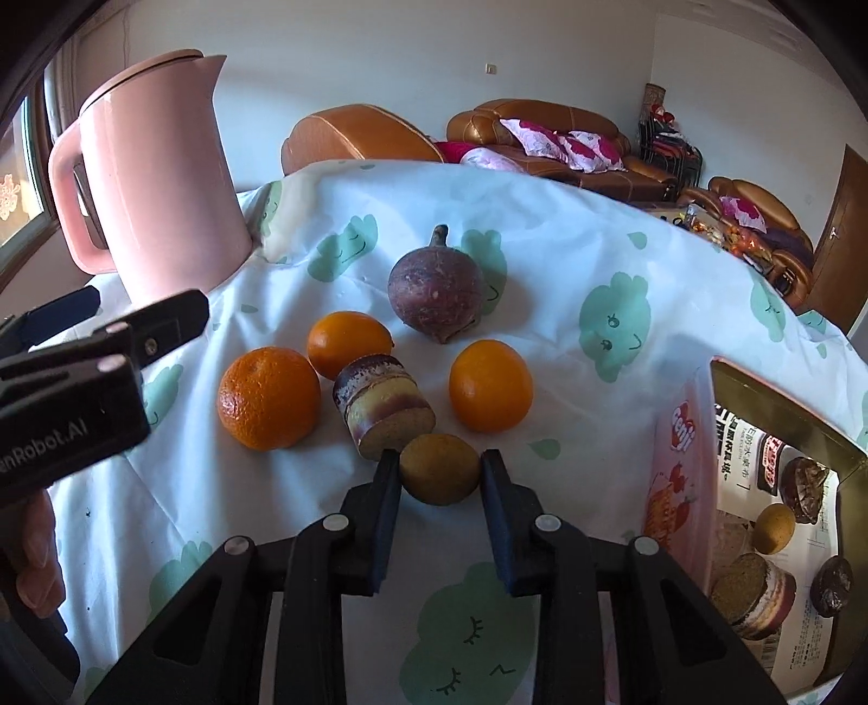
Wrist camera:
what depth is the small brown-yellow round fruit near [441, 480] at
(in centimetres)
10 centimeters
what depth is the open pink box near [681, 434] at
(in centimetres)
11 centimeters
what depth is the purple stemmed fruit near [437, 296] at
(in centimetres)
16 centimeters
Planning a pinch grasp: is the purple stemmed fruit near [437, 296] narrower than the 9 centimeters finger gap? Reply YES or NO.
YES
What is the distance between the small brown-yellow round fruit near [441, 480] and the open pink box near [681, 434], measured point to point (centimetres)?
10 centimeters
